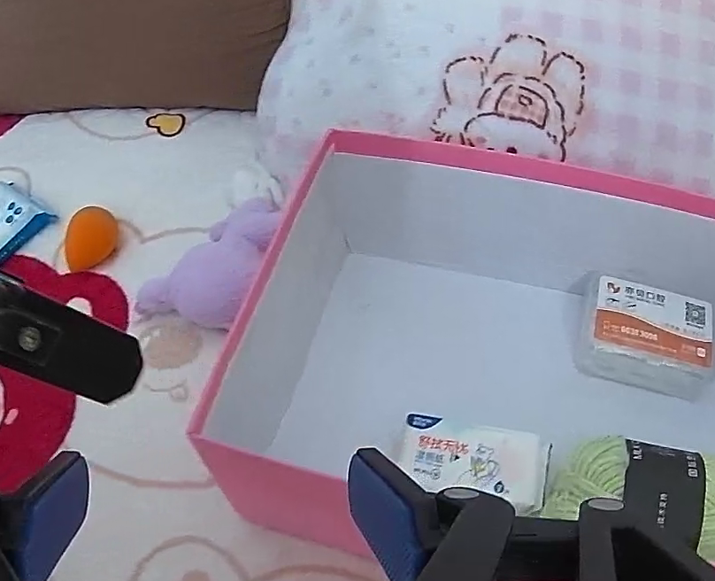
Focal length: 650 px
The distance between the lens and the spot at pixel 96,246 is 463 mm.
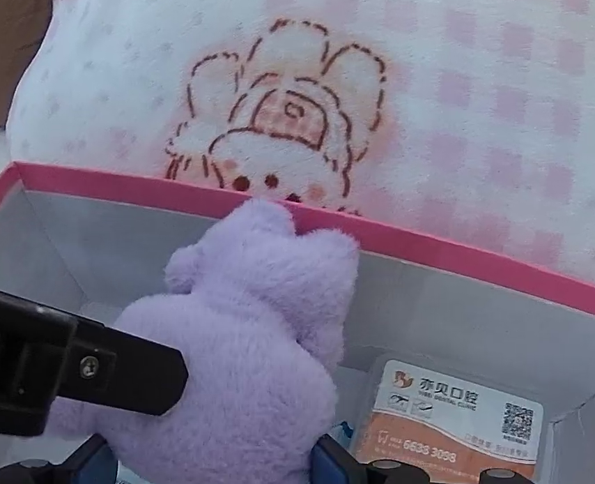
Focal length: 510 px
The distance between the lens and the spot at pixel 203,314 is 136 mm.
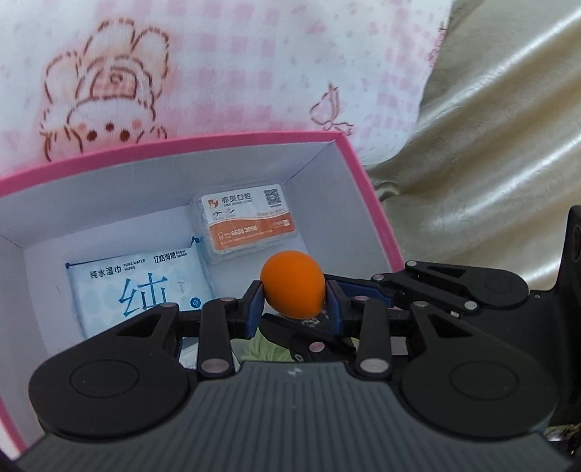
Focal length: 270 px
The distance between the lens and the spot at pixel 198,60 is 165 mm.
